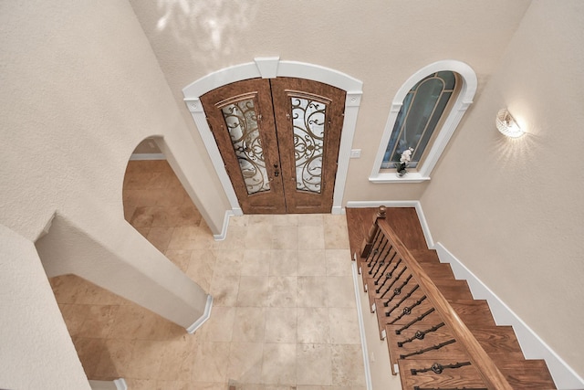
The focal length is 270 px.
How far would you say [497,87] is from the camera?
8.53ft

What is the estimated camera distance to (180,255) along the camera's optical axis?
4242 mm

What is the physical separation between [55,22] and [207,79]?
1.31 m

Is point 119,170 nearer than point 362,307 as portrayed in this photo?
Yes

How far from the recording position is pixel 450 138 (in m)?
3.35

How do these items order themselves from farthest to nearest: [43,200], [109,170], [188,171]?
1. [188,171]
2. [109,170]
3. [43,200]

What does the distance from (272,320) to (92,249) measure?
241 centimetres

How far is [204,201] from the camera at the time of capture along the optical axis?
147 inches

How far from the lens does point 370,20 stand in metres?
2.38

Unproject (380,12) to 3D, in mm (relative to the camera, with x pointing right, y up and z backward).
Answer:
(759, 1573, -2324)

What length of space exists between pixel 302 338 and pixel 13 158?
128 inches

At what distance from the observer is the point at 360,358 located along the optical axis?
10.7 ft

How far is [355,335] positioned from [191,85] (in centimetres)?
352

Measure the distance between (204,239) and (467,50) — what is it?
13.6 ft

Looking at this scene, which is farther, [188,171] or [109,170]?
[188,171]

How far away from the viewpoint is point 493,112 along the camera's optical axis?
2670mm

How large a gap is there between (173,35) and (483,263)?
12.7 ft

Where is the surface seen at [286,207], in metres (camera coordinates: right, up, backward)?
(-0.08, -0.21, -4.52)

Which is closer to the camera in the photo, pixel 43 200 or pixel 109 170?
pixel 43 200

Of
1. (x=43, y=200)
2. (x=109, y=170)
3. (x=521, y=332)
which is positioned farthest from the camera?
(x=521, y=332)

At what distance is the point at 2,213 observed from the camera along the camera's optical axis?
1.29 m

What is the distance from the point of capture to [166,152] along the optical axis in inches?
115

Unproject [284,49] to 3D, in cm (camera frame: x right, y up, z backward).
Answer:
(-8, 140, -261)
